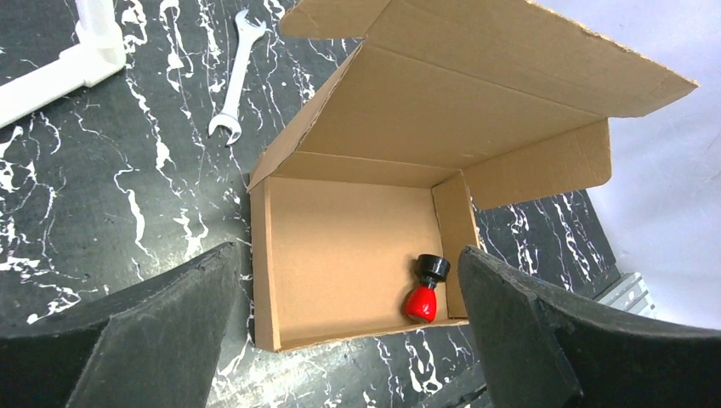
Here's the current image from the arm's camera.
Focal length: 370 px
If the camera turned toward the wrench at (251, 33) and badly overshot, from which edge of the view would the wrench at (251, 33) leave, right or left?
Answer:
right
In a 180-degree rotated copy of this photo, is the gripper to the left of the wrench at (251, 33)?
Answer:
yes
